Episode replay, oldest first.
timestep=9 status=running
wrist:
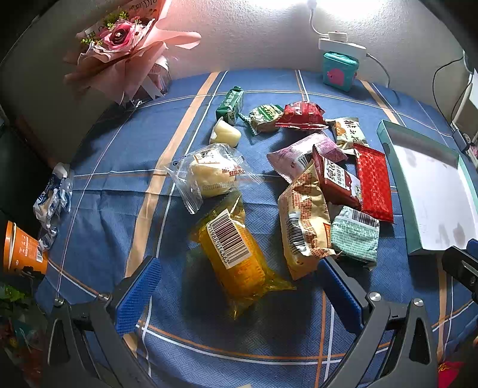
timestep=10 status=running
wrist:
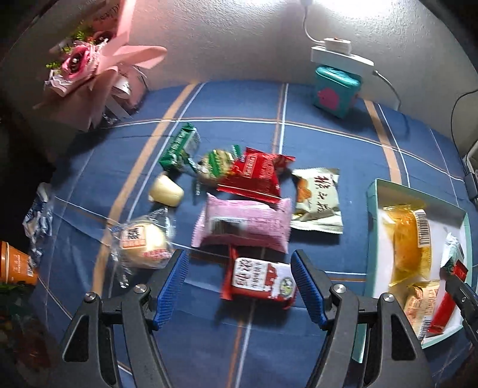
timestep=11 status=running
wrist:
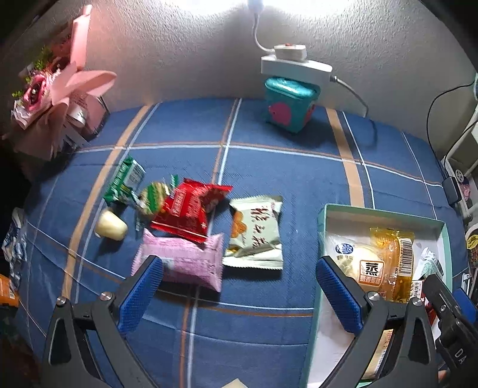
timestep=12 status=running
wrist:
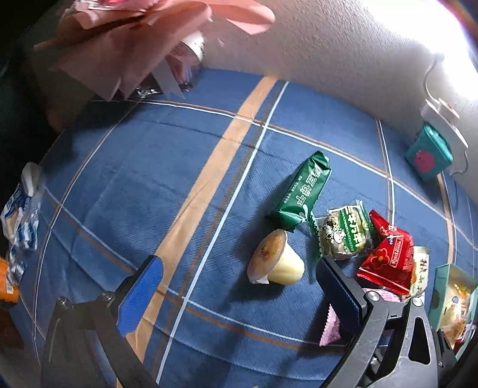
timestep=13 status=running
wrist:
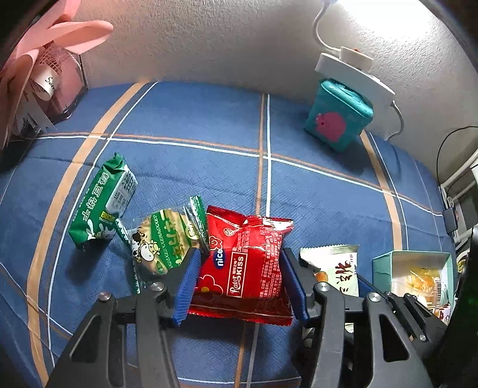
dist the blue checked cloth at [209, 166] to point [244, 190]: 44 millimetres
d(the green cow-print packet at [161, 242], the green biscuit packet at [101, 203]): 55 millimetres
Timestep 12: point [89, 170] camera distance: 201 millimetres
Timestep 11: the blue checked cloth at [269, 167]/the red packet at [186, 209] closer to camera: the red packet
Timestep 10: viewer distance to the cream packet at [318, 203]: 204 millimetres
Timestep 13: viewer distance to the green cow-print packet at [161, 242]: 123 millimetres
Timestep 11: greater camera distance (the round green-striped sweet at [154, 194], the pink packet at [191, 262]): the round green-striped sweet
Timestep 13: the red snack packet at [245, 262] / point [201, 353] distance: 88 millimetres
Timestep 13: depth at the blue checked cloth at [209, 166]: 181 millimetres
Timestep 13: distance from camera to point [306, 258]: 142 millimetres
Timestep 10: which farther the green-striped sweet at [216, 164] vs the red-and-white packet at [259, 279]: the green-striped sweet
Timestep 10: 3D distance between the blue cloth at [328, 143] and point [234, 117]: 170 millimetres
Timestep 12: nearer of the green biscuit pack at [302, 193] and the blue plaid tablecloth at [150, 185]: the green biscuit pack
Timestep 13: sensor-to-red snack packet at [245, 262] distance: 102 millimetres
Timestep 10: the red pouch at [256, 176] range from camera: 200 millimetres
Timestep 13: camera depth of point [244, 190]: 176 millimetres
